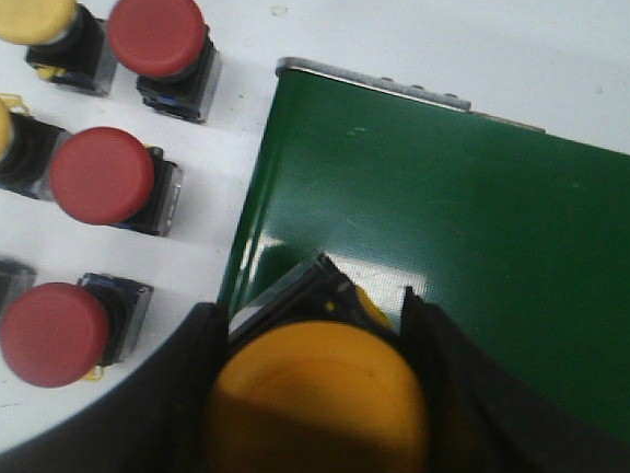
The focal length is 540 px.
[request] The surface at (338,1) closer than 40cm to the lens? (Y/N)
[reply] Y
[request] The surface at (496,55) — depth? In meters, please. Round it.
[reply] 0.29m
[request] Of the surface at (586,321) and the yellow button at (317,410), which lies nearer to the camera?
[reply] the yellow button at (317,410)
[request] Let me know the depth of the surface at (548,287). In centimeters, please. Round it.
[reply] 22cm
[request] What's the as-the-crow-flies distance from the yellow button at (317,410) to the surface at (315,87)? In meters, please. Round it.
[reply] 0.16m
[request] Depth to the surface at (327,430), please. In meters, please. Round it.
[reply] 0.08m
